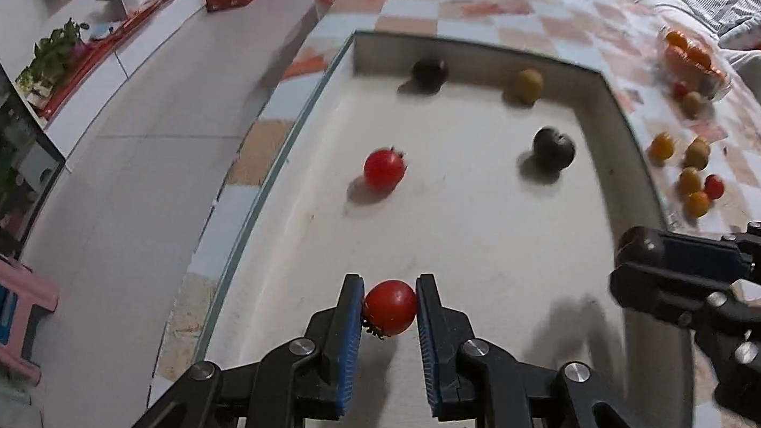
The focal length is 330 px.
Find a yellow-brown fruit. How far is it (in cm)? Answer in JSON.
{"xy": [526, 85], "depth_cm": 22.5}
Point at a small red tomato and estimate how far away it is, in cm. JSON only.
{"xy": [390, 306], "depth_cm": 10.8}
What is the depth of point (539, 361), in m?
0.127
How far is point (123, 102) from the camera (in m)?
1.201
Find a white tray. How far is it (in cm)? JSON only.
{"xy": [473, 262], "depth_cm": 15.8}
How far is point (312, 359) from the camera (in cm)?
7.6
